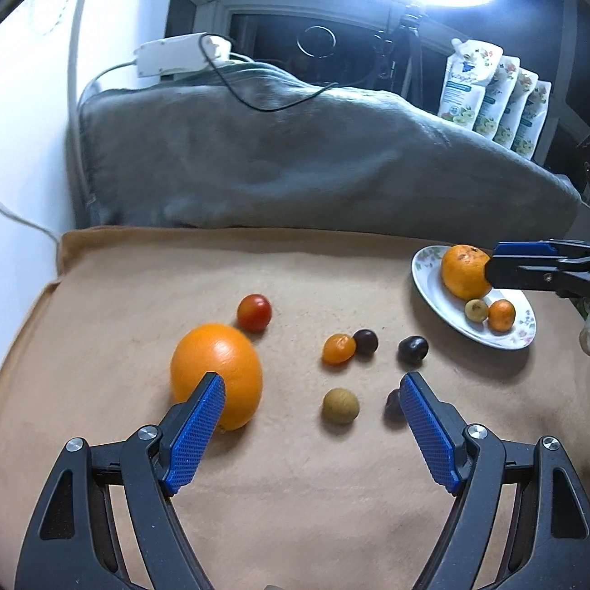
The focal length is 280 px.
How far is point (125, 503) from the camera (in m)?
0.114
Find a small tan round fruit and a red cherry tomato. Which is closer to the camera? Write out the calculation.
Small tan round fruit: pixel (341, 406), depth ≈ 18.3 cm
Red cherry tomato: pixel (253, 310), depth ≈ 22.9 cm
Compare the depths: 18.3 < 22.9
Closer: small tan round fruit
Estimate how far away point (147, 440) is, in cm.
6.6
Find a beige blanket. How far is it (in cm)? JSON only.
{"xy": [289, 503], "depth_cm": 14.2}
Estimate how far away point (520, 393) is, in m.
0.219
